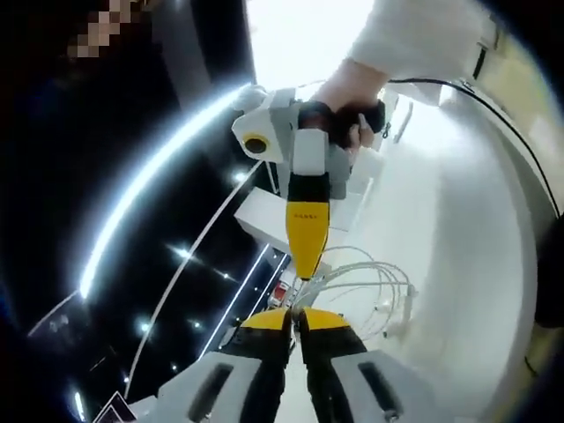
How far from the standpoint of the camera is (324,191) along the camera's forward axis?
11.3 centimetres

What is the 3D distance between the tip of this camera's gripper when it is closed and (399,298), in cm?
9.2

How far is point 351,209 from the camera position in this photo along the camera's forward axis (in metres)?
1.521

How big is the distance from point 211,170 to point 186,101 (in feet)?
3.695

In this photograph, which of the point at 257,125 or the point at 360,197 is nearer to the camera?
the point at 257,125

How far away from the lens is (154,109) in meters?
1.253

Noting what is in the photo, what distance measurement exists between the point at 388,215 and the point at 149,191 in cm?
236.9

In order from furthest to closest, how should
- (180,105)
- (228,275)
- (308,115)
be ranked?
(228,275), (180,105), (308,115)

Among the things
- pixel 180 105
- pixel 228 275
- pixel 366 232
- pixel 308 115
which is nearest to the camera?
pixel 308 115

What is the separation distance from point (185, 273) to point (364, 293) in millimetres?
3404

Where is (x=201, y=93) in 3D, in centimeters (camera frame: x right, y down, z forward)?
(-106.0, -151.9, 161.3)

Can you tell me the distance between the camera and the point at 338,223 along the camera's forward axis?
4.920 ft

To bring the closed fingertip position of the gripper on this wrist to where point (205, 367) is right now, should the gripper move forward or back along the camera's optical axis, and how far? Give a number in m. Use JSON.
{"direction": "back", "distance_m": 0.080}

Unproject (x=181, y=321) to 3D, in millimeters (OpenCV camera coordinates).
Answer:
(-2355, 2096, 3065)

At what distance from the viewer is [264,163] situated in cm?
350.9

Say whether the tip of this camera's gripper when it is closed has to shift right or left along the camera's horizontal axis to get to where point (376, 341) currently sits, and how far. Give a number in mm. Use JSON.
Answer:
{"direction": "right", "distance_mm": 73}

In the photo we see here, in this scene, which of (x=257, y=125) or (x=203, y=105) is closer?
(x=257, y=125)

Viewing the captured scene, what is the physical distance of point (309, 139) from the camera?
0.376 ft

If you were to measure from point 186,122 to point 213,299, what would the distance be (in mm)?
3779

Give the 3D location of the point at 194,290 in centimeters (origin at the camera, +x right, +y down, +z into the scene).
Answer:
(-195.5, 135.6, 321.8)

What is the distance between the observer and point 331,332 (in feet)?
0.258

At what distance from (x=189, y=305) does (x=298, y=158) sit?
4131 mm

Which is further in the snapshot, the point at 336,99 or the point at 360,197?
the point at 360,197

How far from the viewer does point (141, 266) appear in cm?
192.3

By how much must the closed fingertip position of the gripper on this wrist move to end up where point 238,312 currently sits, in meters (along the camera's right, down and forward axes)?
(-1.669, 2.765, 5.112)

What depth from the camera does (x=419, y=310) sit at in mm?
88

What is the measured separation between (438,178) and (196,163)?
8.570ft
